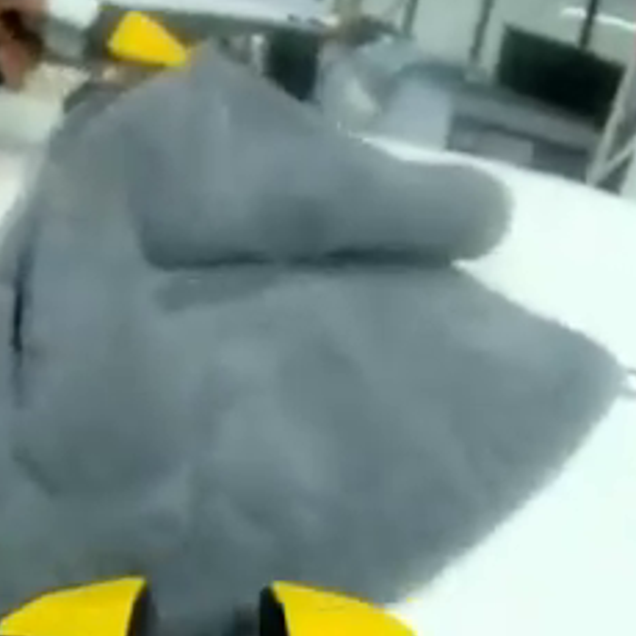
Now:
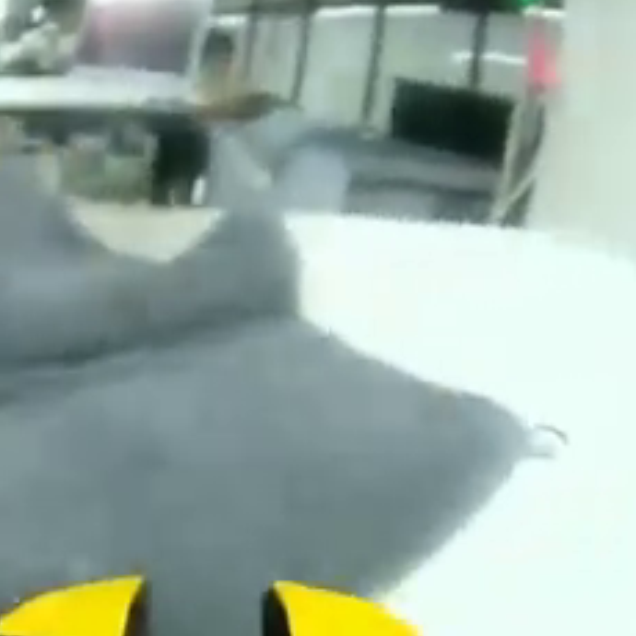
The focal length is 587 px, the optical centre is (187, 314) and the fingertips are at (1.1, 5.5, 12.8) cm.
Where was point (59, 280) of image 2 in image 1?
[252, 184]
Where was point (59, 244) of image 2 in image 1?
[255, 147]
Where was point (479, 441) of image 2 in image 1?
[585, 380]
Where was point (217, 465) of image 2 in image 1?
[368, 387]
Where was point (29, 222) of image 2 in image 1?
[226, 121]
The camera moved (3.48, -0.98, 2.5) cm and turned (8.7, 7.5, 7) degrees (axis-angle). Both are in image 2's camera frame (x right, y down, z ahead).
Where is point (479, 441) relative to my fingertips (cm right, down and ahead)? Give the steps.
Match in image 1: (585, 380)
Lens distortion: too large to triangulate
Depth by eye ≈ 26.2 cm
Right of the camera ≈ 14.6 cm
Down from the camera ≈ 6.4 cm
From the fingertips = (right, down, depth) - fingertips = (14.6, 6.4, 26.2) - (1.1, 5.5, 12.8) = (13.5, 0.9, 13.4) cm
Is that point where the fingertips would close? no
